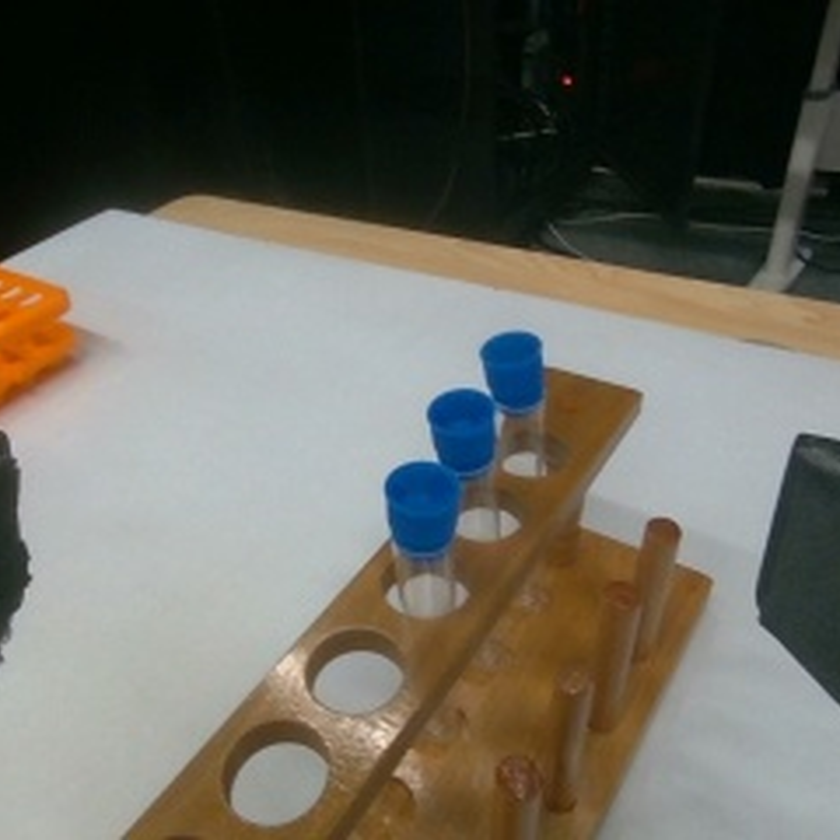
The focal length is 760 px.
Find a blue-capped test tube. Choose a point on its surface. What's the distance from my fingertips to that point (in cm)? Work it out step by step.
Where the fingertips would meet: pixel (370, 463), depth ~ 11.2 cm
Blue-capped test tube: pixel (421, 484), depth ~ 16.8 cm
Ahead = object depth - fingertip depth = 16.8 - 11.2 = 5.6 cm
Right of the fingertips ~ 1.6 cm
Down from the fingertips ~ 0.8 cm
Total distance = sqrt(ahead**2 + right**2 + down**2) = sqrt(5.6**2 + 1.6**2 + 0.8**2) = 5.9 cm
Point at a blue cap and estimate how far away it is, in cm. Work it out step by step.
Pixel: (463, 411)
Opposite edges: (432, 432), (495, 432)
Size in pixels = 495 - 432 = 63 px
Real size ~ 1.5 cm
Distance from the camera = focal length * real size / size in pixels = 760 * 1.5 / 63 = 18.1 cm
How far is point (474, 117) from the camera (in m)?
1.583
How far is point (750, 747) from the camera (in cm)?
23.2
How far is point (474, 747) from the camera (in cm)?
23.0
